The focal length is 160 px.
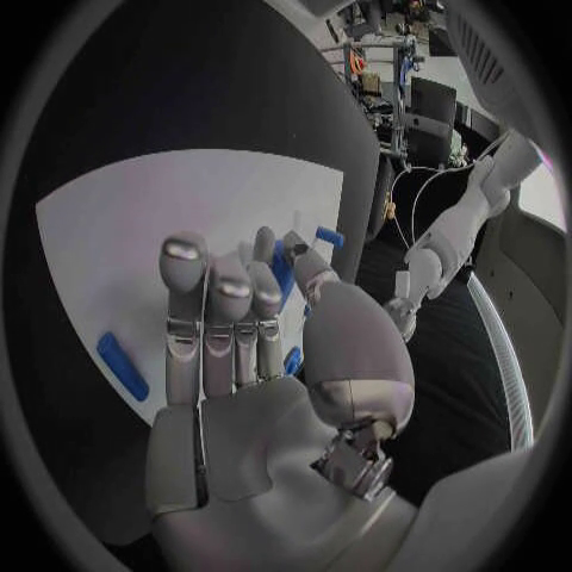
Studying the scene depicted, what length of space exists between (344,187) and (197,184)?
0.960 ft

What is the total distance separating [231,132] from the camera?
0.10 meters

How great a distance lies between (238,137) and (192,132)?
0.04 meters

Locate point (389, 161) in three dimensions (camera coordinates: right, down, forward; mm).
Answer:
(900, -824, 1002)

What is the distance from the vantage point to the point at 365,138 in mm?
308

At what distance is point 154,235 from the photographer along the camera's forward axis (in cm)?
8.1

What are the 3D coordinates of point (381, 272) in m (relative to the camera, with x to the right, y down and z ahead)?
(1.319, -0.132, 1.847)

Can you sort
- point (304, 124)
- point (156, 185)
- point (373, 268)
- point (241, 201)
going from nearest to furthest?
point (156, 185) < point (241, 201) < point (304, 124) < point (373, 268)

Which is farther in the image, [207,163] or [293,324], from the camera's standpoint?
[293,324]

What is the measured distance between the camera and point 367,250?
7.234ft

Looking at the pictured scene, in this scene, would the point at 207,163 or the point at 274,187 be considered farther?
the point at 274,187

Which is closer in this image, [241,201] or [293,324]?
[241,201]

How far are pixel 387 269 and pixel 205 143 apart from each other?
2382 millimetres

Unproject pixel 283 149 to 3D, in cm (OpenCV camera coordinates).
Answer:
(0.2, -11.1, 14.2)

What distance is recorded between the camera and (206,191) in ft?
0.32

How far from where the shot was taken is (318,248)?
0.26 m

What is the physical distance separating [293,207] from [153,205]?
142 millimetres

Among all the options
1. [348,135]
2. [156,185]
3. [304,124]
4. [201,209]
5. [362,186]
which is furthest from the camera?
[362,186]

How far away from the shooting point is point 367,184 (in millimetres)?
425

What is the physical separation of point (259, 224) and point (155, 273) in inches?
3.75

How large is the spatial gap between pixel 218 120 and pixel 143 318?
0.13 meters

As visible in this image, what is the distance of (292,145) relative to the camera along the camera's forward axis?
5.87 inches

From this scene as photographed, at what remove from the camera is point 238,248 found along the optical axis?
0.14 m
